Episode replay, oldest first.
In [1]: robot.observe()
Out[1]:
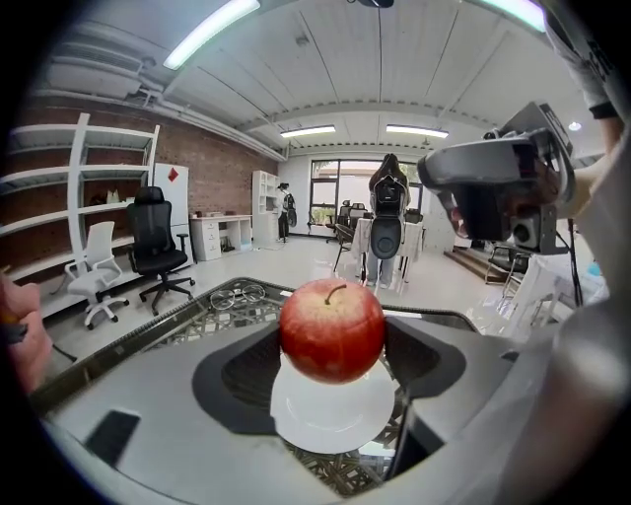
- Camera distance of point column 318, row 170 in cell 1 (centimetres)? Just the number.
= 388
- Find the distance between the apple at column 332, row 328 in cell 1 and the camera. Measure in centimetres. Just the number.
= 7
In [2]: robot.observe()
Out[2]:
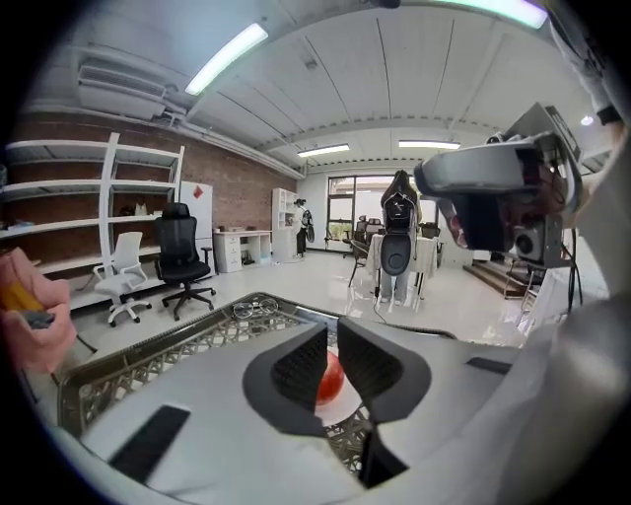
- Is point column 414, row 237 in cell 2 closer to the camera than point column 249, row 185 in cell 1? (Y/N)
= Y
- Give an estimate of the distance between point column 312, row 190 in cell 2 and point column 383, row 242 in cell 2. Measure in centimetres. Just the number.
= 341
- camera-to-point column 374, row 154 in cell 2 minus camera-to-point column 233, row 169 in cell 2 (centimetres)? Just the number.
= 69
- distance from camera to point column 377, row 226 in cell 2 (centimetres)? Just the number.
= 343
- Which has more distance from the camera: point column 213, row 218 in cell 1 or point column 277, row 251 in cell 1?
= point column 277, row 251 in cell 1
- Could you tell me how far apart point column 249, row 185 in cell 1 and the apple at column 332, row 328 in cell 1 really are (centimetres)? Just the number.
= 380
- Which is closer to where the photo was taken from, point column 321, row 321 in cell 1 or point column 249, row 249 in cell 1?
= point column 321, row 321 in cell 1
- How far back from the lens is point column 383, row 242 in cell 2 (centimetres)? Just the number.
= 135
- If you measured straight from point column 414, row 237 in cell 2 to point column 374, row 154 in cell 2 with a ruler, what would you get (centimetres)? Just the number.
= 292
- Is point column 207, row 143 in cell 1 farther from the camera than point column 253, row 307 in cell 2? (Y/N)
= Y
